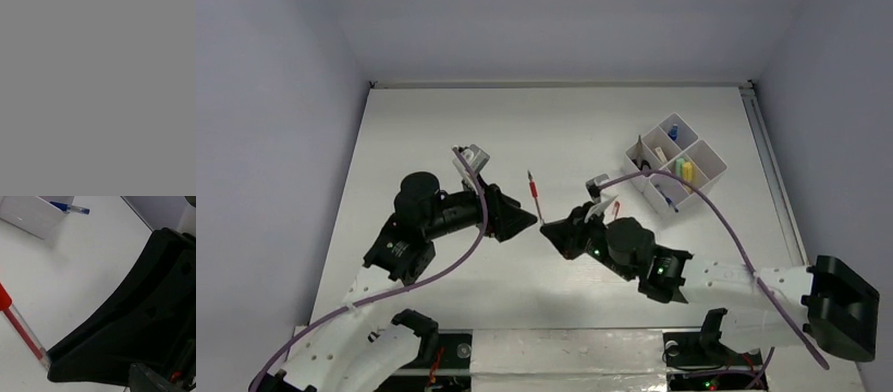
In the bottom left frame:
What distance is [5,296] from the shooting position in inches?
6.29

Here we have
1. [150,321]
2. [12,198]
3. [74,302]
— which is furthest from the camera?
[74,302]

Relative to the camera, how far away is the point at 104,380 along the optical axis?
216 millimetres

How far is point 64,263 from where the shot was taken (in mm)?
528

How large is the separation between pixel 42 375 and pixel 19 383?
37 mm

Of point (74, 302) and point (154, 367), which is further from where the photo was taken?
point (74, 302)

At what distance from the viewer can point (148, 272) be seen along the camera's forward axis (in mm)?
212

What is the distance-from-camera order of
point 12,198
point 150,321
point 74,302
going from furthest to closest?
point 74,302, point 12,198, point 150,321

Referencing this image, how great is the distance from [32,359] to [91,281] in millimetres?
199

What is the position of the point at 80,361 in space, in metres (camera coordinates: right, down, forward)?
(-0.011, 0.045, 0.203)

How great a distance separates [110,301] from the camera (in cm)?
21.8

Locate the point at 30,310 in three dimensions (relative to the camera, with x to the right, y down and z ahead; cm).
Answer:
(-9.7, 2.3, 43.9)

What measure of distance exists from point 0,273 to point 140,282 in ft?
0.923

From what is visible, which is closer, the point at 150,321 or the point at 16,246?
the point at 150,321

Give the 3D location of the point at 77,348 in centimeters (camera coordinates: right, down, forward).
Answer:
(-1.3, 3.6, 20.3)

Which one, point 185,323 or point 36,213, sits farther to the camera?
point 36,213

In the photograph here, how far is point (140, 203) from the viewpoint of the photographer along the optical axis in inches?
31.43

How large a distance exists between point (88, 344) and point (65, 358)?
0.017m

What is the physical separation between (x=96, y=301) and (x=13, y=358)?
19.4 centimetres

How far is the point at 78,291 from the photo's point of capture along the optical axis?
0.516 meters

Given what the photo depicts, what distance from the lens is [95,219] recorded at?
64.5 cm

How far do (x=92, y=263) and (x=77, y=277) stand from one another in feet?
0.176

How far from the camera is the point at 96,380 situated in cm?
21.5
